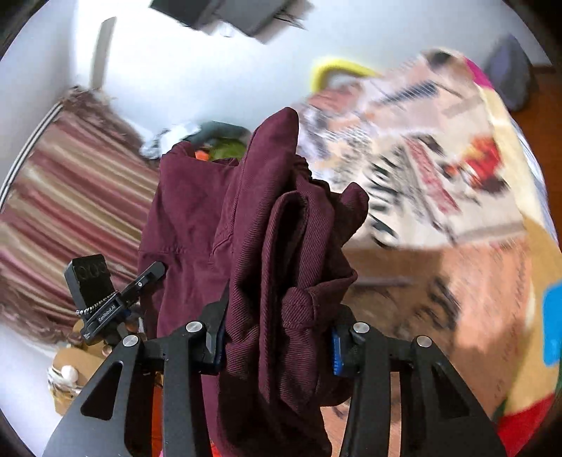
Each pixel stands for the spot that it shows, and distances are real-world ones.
Find the distance between the point at x=134, y=133 and the point at x=123, y=237. A rough figure will do. Reply in plain English.
=> Straight line: 108 cm.
Point to a newspaper-print blanket, then give the depth in centimeters.
=> x=438, y=168, 33 cm
